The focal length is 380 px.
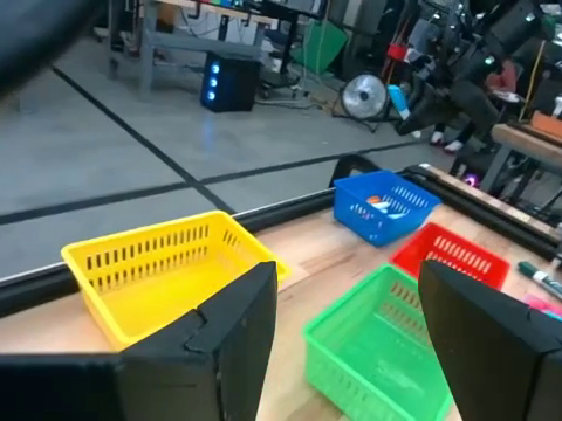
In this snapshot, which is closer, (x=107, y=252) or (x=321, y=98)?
(x=107, y=252)

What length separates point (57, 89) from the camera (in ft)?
10.581

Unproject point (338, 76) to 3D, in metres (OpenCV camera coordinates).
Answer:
(0.858, -1.965, 5.518)

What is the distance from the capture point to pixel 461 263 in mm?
482

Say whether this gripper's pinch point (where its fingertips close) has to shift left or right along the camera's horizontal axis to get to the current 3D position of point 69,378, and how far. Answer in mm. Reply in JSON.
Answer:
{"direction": "left", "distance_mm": 41}

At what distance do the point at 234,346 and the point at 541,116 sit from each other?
2.375 m

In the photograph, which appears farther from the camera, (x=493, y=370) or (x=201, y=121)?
(x=201, y=121)

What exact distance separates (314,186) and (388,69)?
106.56 inches

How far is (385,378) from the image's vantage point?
1.084 feet

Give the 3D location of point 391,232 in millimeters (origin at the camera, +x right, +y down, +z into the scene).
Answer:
(152, 30, 509)

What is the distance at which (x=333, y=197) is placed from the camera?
589 mm

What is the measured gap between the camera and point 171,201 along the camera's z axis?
2148mm

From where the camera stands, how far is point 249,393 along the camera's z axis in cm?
7.9

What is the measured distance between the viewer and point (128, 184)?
7.252ft

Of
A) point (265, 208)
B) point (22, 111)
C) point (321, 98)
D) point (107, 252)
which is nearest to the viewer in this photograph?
point (107, 252)

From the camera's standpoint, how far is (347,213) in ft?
1.785

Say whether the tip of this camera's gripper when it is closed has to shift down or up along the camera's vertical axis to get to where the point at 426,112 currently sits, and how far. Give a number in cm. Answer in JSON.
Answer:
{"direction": "up", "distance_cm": 14.7}

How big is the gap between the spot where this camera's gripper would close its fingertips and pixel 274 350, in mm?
252

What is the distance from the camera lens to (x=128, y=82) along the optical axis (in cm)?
381.3

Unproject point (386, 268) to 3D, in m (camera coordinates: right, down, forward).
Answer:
(0.109, 0.059, 0.380)

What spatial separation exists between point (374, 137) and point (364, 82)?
2.015 feet

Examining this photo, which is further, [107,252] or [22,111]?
[22,111]

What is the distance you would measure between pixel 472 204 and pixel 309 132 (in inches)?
123.63

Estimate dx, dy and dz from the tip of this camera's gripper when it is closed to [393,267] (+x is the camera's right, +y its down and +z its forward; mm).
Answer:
(96, 39, 274)

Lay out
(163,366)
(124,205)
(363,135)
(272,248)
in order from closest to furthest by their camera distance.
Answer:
(163,366) < (272,248) < (124,205) < (363,135)

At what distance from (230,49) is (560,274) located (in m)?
3.729

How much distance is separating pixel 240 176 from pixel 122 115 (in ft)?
3.839
